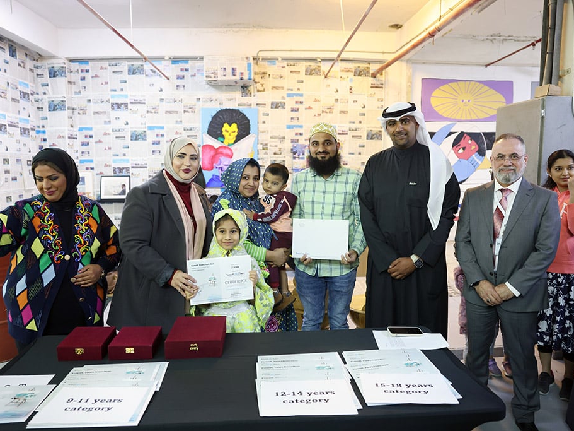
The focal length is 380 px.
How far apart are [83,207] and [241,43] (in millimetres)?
5062

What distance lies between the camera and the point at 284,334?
66.9 inches

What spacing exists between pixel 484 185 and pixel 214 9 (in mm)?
4816

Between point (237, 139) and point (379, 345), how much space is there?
17.9ft

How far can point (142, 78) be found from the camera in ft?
21.2

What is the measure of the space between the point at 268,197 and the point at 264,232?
12.4 inches

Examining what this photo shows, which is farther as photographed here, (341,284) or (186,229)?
(341,284)

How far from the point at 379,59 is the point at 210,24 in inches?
114

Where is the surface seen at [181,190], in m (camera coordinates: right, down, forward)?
(-0.64, -0.15, 2.30)

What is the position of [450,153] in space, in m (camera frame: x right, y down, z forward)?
(3.06, -1.17, 7.01)

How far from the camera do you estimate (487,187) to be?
8.04 ft

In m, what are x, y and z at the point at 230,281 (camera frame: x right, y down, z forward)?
(-0.30, 0.35, 1.99)

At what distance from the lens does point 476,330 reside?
2429mm

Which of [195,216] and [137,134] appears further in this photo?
[137,134]

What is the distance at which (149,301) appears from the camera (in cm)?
218

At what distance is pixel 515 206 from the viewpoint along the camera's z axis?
7.52 ft

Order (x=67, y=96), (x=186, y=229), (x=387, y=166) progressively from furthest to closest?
1. (x=67, y=96)
2. (x=387, y=166)
3. (x=186, y=229)

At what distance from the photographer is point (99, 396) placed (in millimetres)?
1217

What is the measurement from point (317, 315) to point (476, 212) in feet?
4.30

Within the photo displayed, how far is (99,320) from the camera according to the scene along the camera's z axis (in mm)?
2250

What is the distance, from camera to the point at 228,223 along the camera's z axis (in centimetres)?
221

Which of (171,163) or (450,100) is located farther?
(450,100)

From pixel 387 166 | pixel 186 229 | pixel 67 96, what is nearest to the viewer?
pixel 186 229
